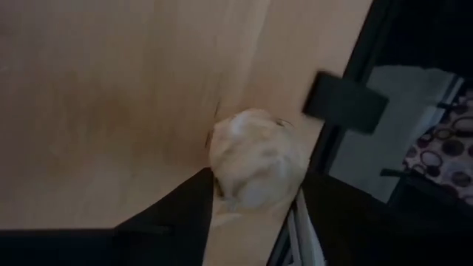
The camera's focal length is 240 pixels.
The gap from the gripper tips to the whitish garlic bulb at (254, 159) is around 1.7 cm.
